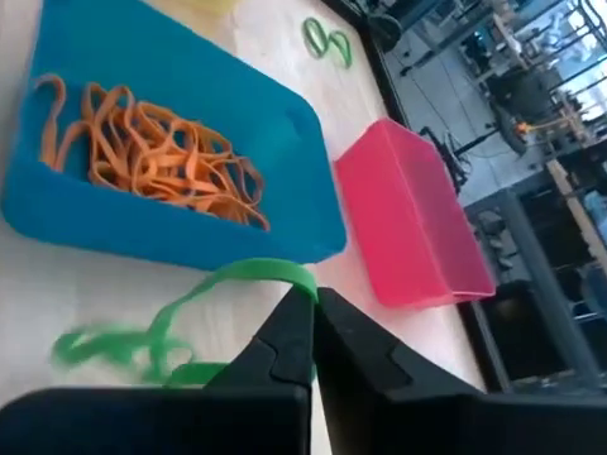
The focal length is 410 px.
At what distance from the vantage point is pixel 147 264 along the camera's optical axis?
226 millimetres

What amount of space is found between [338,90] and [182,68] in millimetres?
332

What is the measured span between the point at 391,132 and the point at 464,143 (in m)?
2.968

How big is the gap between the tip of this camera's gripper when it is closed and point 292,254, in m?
0.129

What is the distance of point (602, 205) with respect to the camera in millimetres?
2405

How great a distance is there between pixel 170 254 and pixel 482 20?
140.43 inches

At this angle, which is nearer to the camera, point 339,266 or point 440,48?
point 339,266

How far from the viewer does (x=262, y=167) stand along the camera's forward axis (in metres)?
0.312

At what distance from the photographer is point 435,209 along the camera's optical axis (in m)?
0.478

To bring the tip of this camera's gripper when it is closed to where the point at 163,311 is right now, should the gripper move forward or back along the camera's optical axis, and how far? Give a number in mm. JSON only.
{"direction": "forward", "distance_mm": 106}

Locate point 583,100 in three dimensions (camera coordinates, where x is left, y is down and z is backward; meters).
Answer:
(-1.761, -0.802, -2.706)

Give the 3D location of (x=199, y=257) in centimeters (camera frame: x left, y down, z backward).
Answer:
(5.9, 1.7, -22.7)

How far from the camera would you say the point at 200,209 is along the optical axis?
24.2 centimetres

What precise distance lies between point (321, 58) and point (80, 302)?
459mm

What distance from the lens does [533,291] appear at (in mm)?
2238

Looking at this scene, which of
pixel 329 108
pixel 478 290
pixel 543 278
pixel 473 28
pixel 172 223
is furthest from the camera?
pixel 473 28

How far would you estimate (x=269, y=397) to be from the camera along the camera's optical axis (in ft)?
0.114

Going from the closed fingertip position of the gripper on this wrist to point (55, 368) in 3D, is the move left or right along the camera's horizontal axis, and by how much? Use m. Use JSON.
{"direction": "left", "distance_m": 0.112}

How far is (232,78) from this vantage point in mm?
254

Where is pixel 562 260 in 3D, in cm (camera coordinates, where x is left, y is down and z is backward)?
(-145.8, 19.0, -241.6)

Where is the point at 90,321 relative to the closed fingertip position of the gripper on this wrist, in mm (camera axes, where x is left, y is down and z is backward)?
(106, 26, -81)

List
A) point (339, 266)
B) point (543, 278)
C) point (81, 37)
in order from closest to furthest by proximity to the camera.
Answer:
point (81, 37)
point (339, 266)
point (543, 278)

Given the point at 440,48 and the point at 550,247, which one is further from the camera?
the point at 440,48

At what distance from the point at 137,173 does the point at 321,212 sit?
11.7 cm

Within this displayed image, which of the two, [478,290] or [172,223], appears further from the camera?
[478,290]

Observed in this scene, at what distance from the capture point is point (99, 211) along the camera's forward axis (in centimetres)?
16.6

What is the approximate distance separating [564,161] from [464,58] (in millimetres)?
1144
